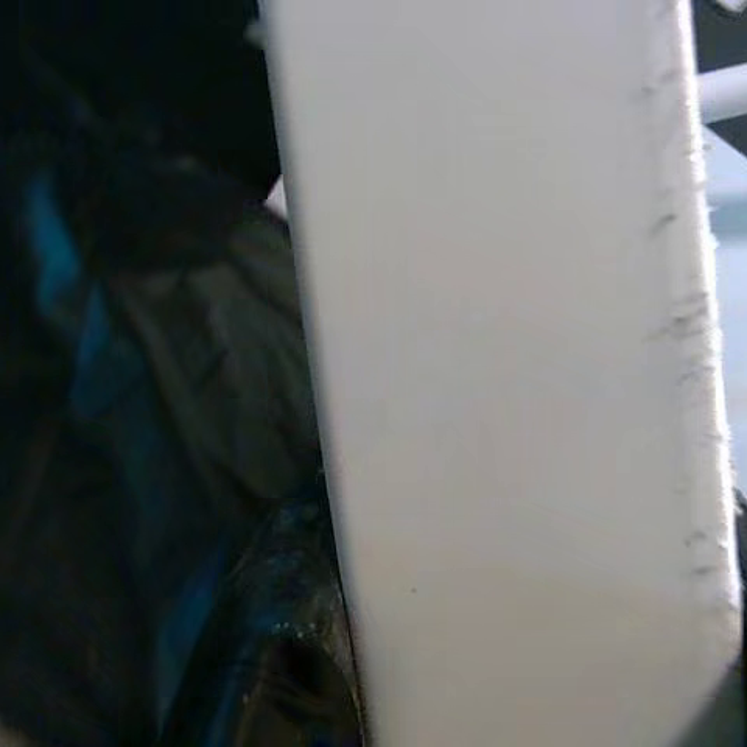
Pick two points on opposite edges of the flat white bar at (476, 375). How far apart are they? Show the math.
Physical span ≈ 3.9 cm
Edge pixels: (318, 390), (720, 352)
Span in the image = √((720 - 318)² + (390 - 352)²) = 404 px
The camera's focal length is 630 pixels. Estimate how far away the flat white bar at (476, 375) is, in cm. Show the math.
Distance = focal length × physical span / span in the image = 630 × 3.9 / 404 = 6.1 cm
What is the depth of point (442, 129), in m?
0.06
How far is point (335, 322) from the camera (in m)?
0.06
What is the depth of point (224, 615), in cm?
6.6
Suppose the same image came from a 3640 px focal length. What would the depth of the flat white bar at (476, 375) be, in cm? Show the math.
Distance = focal length × physical span / span in the image = 3640 × 3.9 / 404 = 35.1 cm
